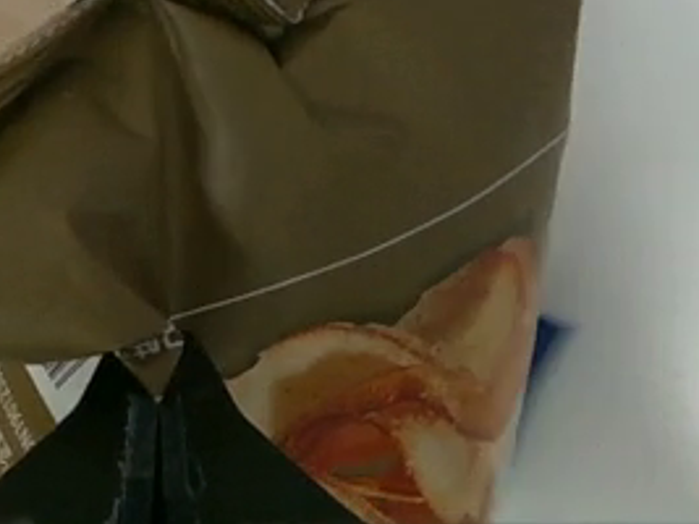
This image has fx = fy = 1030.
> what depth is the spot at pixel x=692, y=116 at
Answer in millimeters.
Roughly 388 mm from the viewpoint.
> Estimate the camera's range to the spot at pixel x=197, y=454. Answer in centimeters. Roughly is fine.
Close to 10 cm.
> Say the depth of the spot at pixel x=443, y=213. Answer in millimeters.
About 156 mm.
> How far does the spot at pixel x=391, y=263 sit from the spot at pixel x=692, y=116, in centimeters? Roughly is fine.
Somewhere around 27 cm.
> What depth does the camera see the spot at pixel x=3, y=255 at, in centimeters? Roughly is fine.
I'd say 12 cm.
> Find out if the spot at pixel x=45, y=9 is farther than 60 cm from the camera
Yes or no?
no
